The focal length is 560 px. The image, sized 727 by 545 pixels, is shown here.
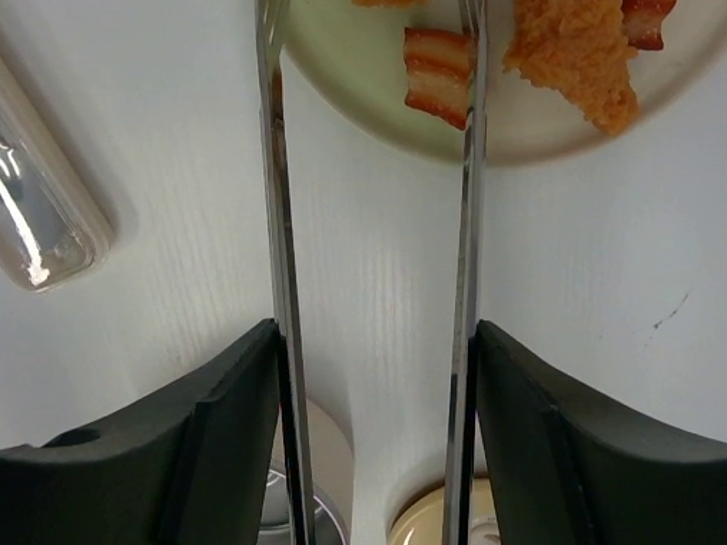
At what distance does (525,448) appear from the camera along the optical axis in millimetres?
94

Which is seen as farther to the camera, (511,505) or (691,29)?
(691,29)

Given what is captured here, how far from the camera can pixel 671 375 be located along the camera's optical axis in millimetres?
294

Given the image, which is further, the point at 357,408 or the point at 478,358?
the point at 357,408

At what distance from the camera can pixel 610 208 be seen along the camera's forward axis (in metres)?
0.259

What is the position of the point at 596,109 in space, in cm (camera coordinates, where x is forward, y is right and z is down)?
(21.2, 9.0, -6.3)

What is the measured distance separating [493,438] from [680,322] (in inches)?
8.22

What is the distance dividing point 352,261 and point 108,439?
0.208 m

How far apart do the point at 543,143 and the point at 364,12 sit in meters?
0.094

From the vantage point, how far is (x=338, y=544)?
27.6 centimetres

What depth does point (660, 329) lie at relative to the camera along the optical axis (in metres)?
0.284

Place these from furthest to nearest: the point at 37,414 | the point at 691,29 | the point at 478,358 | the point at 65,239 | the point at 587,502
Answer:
the point at 37,414
the point at 65,239
the point at 691,29
the point at 478,358
the point at 587,502

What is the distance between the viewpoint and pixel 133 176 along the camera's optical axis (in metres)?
0.265

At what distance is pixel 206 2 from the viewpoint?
232 mm

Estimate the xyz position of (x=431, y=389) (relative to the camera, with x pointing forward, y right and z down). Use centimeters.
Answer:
(30.4, 3.7, 6.3)

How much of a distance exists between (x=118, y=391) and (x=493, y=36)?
265 millimetres

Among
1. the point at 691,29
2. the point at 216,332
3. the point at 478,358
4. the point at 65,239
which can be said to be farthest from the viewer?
the point at 216,332

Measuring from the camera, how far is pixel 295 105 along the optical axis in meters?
0.248

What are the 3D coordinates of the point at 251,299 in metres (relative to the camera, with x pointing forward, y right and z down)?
(0.288, -0.057, 0.014)

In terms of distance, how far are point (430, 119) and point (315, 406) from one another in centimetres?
16.7

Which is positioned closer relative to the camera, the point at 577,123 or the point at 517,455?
the point at 517,455

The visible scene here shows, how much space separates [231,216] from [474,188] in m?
0.116

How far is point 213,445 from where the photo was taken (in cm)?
9.0
